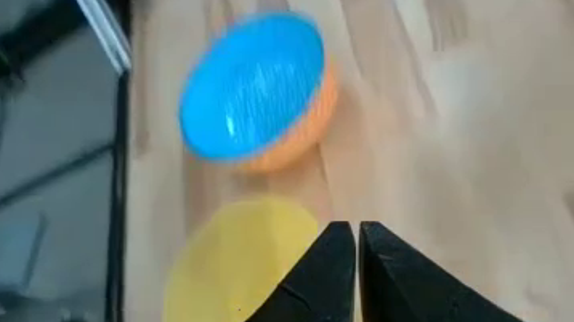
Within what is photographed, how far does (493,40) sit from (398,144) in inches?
3.74

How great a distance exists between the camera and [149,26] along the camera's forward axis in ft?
1.926

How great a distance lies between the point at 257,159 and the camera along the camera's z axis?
338mm

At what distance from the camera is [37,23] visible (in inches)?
28.13

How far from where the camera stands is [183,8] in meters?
0.568

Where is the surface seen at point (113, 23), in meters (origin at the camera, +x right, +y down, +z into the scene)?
(-0.189, -0.151, 0.579)

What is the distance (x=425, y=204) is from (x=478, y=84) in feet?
0.291

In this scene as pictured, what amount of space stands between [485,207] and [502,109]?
0.066m

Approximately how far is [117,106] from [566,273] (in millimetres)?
445

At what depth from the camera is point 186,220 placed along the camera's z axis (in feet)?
1.374

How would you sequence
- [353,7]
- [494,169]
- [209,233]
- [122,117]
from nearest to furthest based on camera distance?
[494,169], [209,233], [353,7], [122,117]

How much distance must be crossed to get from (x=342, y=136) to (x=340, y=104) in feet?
0.095

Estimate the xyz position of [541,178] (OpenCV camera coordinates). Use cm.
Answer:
(14.4, 1.0, 28.6)

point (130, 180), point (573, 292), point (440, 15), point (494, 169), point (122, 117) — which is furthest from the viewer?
point (122, 117)

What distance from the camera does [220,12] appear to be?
528mm

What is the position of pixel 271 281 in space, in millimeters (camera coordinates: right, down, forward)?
(-10, 80, 348)

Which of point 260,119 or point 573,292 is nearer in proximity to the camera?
point 573,292

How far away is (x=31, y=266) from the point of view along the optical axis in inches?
25.96

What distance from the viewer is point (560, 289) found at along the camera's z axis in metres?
0.257

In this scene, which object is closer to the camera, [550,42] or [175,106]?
[550,42]

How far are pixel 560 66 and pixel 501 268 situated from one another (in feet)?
0.431

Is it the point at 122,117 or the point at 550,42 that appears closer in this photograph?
the point at 550,42

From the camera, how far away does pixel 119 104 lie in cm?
54.9
